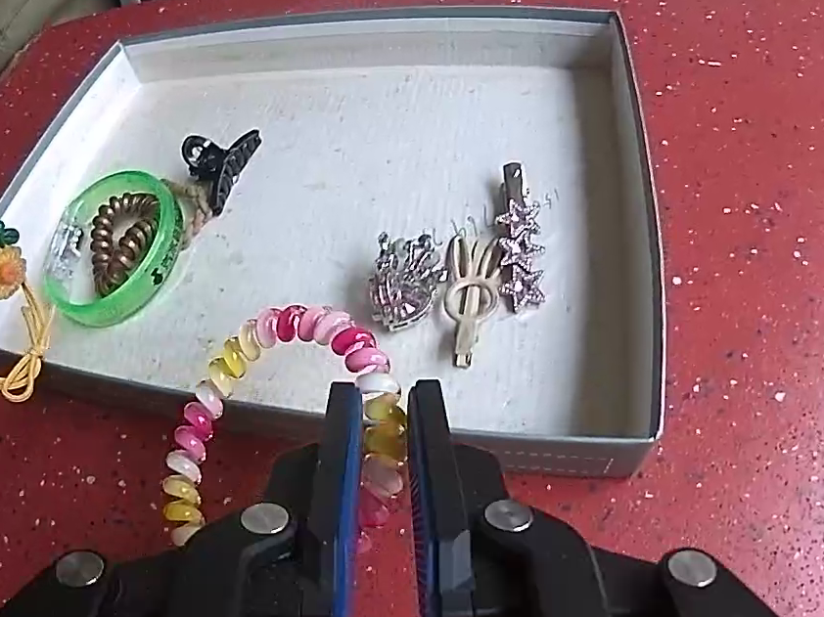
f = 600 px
Q1. With x counting up from the image's left edge, would assigning the silver brooch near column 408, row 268's x to the black clip by mistake give an x that is too large or too small?
A1. too large

Q2. If the camera turned toward the black clip and badly overshot, from which edge of the view would the black clip leave, right or left?
A2. right

Q3. Discarding the one that sits higher in the picture, which of the silver brooch or the black clip is kept?
A3. the silver brooch

